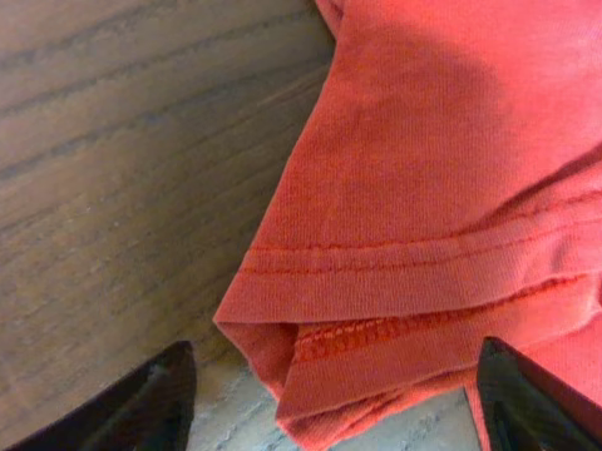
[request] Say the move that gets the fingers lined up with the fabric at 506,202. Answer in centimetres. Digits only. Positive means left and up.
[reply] [-4.4, 3.3]
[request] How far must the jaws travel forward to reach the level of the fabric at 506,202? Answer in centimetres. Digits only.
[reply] 2.6
